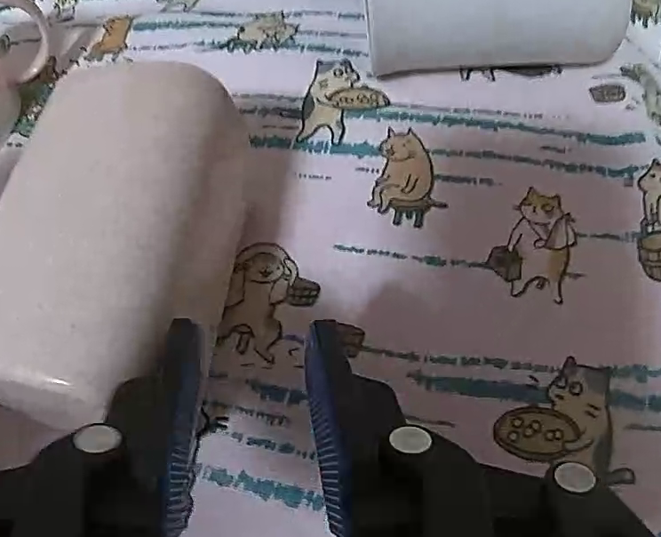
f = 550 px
- For pixel [556, 20] and pixel [129, 348], whose distance to the camera is larger? Tell me briefly.
- I'd go with pixel [556, 20].
- Is it more than 26 centimetres from the camera to pixel [123, 346]? Reply YES or NO.
- NO.
- Who's closer to the camera, pixel [487, 170] or pixel [198, 177]? Tell me briefly.
- Pixel [198, 177] is in front.
- How far is pixel [42, 494] from where the picture was taken? Tell me briefly.
- Depth: 6.5 centimetres.
- So how far away from us is pixel [345, 413] in this picture? Tell me briefly.
- It's roughly 9.3 centimetres from the lens.
